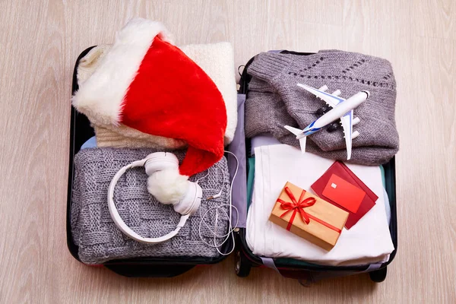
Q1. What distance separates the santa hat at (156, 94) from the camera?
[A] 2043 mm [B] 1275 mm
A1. B

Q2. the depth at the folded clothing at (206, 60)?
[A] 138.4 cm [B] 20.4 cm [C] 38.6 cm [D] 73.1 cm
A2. A

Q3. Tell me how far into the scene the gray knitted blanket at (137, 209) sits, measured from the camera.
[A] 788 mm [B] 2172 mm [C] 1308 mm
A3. C

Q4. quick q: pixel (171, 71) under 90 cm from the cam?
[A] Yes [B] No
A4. B

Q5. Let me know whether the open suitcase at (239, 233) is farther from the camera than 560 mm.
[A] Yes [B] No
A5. A

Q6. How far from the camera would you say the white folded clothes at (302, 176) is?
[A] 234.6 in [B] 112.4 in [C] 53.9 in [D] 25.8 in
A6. C

